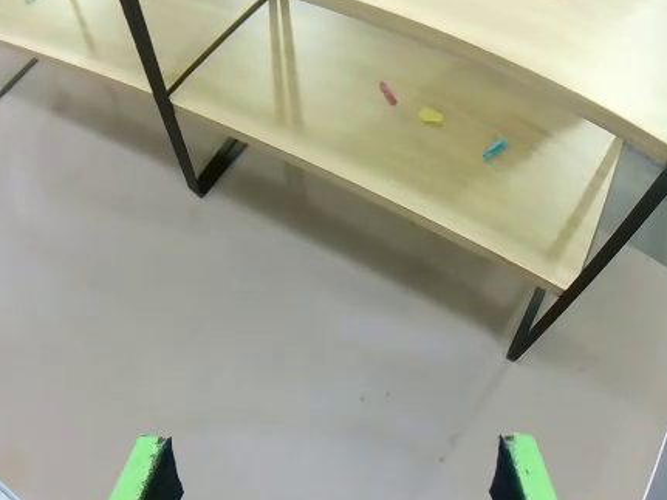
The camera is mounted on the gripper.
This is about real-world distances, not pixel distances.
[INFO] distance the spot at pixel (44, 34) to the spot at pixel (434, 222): 49.7 cm
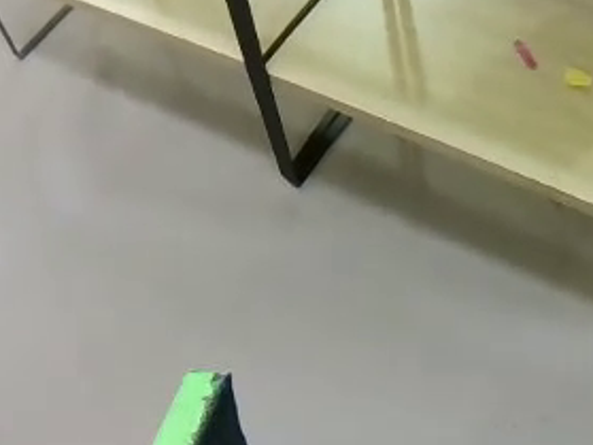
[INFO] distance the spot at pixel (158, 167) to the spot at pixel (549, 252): 39.0 cm
